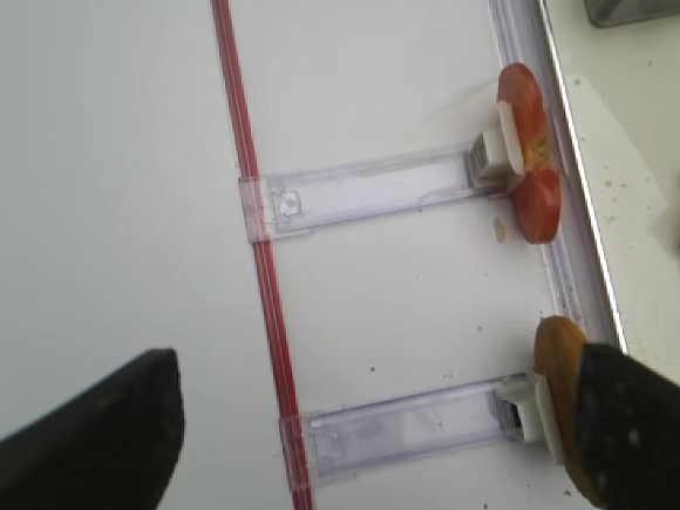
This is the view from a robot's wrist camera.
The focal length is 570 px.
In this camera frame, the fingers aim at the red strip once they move down.
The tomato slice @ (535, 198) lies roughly 191 mm from the fingertips.
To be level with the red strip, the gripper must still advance 152 mm.
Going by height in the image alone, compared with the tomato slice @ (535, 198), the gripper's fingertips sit lower.
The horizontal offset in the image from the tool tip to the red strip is 43 mm to the left.
